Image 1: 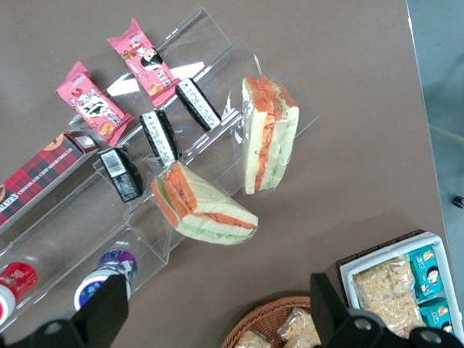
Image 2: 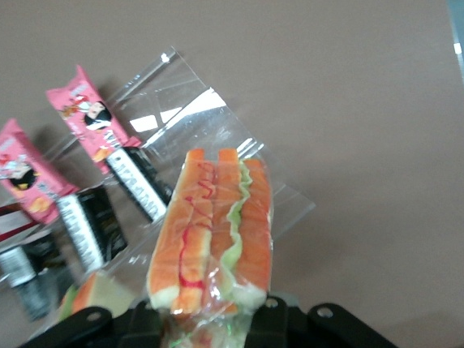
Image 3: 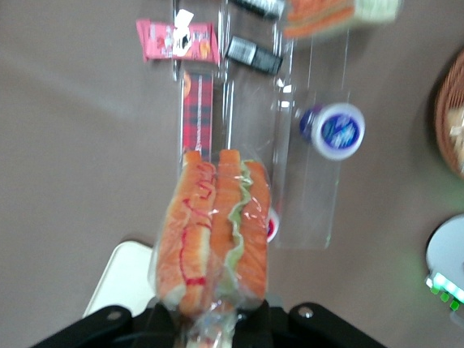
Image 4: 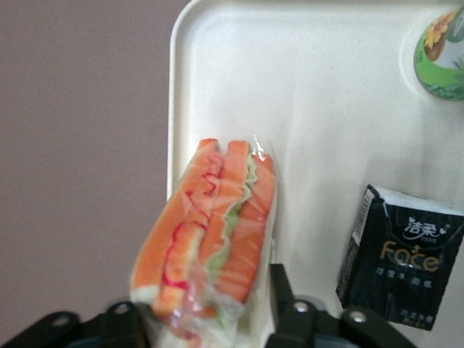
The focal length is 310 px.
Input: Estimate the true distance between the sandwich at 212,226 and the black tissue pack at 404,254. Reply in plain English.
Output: ~10.9 cm
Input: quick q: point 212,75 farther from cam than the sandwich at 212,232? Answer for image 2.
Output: yep
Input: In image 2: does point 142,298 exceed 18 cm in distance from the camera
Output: nope
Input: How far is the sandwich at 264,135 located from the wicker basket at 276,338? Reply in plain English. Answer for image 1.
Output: That's roughly 45.3 cm.
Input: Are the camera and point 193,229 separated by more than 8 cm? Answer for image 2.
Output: yep
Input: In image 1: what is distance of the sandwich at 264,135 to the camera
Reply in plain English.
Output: 32.9 cm, roughly.
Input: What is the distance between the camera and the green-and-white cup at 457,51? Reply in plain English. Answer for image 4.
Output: 13.9 cm from the camera.
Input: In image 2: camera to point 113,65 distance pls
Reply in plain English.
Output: Maybe 42.3 cm.
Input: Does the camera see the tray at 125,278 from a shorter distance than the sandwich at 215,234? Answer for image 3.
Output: nope
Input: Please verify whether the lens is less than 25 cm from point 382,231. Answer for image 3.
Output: nope
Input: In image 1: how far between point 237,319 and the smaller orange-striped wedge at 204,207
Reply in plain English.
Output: It comes to 38.2 cm.
